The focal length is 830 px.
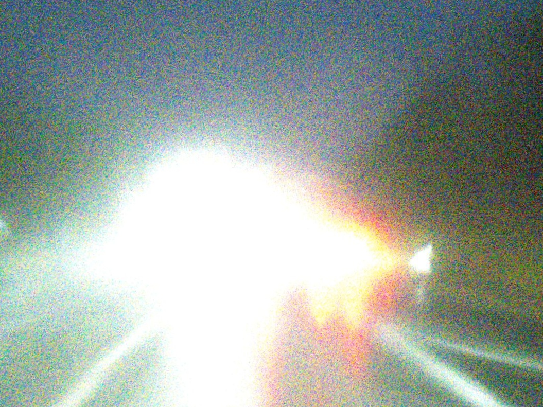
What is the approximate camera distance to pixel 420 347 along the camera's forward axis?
1062cm

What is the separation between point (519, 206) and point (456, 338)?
24391 mm

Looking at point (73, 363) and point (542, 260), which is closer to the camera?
point (73, 363)

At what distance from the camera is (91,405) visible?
269 inches

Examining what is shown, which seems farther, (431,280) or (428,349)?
(431,280)

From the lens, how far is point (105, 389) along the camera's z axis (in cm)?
762

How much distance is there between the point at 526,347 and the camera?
34.9ft

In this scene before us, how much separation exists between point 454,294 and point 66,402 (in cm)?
2696

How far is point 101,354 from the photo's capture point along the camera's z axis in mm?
9328

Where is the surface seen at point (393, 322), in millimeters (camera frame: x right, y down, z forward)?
(1995, 1852, 13484)

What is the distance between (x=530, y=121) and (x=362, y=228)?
8218mm

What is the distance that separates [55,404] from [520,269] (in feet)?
81.3

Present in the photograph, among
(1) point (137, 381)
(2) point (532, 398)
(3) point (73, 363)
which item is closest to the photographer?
(2) point (532, 398)

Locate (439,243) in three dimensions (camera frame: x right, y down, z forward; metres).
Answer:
(6.63, 1.48, 32.60)

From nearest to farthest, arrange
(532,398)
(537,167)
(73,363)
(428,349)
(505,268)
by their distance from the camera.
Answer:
(532,398)
(73,363)
(428,349)
(505,268)
(537,167)

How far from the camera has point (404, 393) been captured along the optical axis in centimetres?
742

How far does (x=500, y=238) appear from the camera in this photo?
3763cm

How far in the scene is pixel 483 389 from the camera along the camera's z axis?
7.75 metres

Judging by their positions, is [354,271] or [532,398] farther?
[354,271]

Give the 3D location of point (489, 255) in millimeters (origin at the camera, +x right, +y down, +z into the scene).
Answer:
(9559, 2180, 36210)

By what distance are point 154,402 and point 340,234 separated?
28.3 meters

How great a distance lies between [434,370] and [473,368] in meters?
0.68

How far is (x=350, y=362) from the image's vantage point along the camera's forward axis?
9.10 metres
